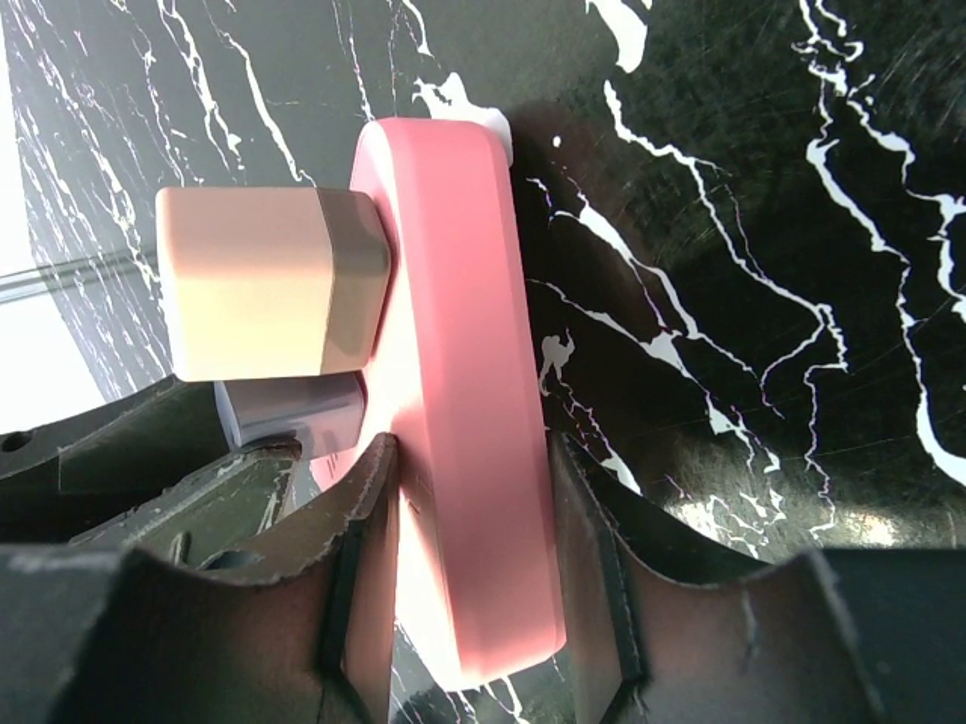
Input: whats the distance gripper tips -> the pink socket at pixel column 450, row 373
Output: around 0.030 m
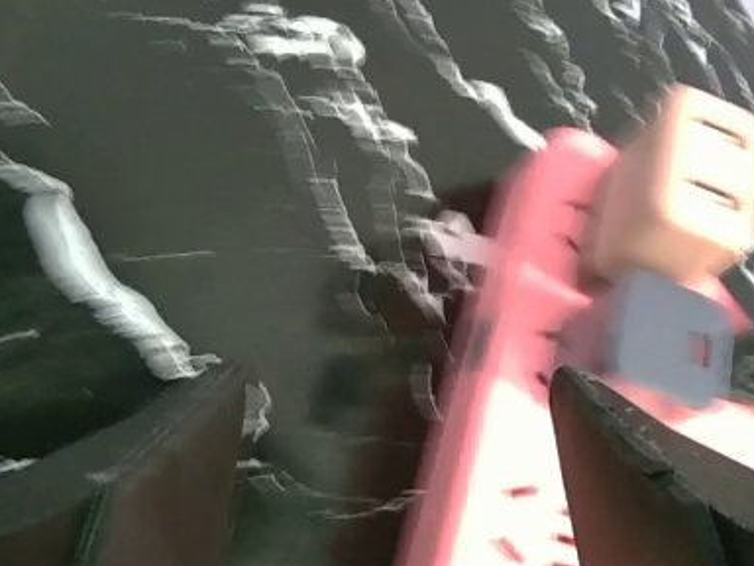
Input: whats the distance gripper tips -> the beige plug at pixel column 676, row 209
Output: around 0.074 m
